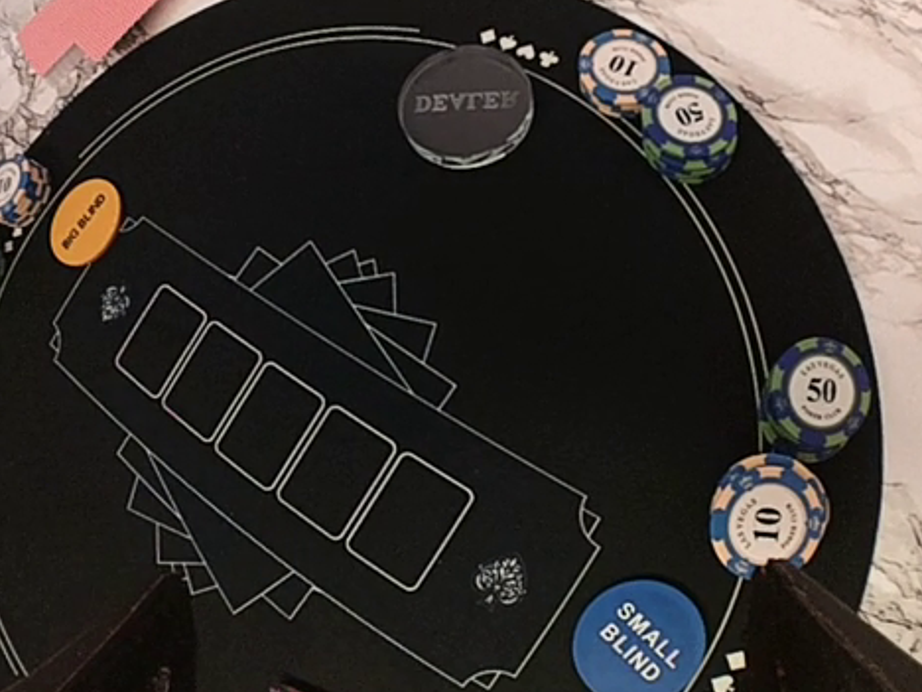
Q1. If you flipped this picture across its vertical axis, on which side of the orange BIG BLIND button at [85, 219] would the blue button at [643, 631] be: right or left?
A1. left

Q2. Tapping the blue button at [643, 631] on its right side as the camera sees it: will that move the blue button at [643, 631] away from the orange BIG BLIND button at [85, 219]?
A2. no

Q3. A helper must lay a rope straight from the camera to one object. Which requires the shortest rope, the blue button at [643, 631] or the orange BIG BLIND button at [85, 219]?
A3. the blue button

